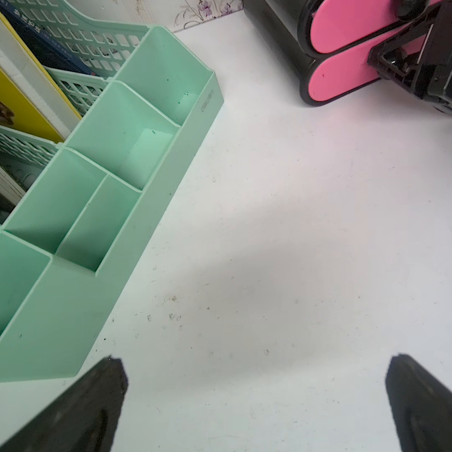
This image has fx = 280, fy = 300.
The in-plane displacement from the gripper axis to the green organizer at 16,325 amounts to 16.0 cm left and 6.0 cm down.
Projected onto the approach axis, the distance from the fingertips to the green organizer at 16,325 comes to 7.2 cm.
